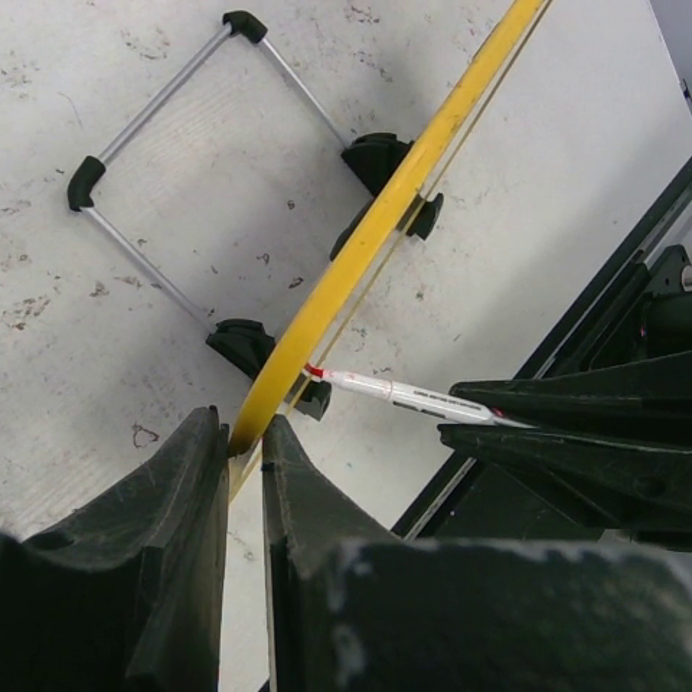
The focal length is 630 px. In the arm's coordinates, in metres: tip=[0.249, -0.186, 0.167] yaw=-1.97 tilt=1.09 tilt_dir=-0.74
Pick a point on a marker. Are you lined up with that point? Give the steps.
Marker: at (408, 397)
Where the gripper would land if lowered straight down: (70, 420)
Error right in the picture ≈ 0.115 m
Error up in the picture ≈ 0.011 m
Picture right, in the arm's axes = (cos(yaw), sin(yaw)) = (cos(-1.97), sin(-1.97)) = (-0.389, -0.921)
Picture up, in the arm's axes = (-sin(yaw), cos(yaw)) = (0.921, -0.389)
Move = error right × picture right + error up × picture up = 0.115 × (-0.389, -0.921) + 0.011 × (0.921, -0.389) = (-0.035, -0.110) m
New position = tip + move = (0.249, -0.186) + (-0.035, -0.110) = (0.214, -0.296) m
Distance to move = √((-0.035)² + (-0.110)²) = 0.115 m
Lined up (within 0.02 m)? 0.115 ≥ 0.02, so no
